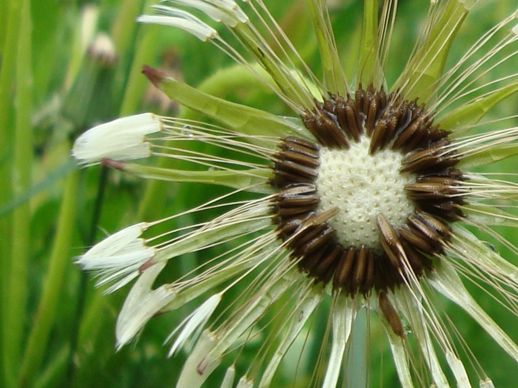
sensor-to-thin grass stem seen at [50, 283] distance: 5 inches.
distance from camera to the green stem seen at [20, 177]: 5 inches.
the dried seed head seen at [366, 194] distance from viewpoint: 4 inches.
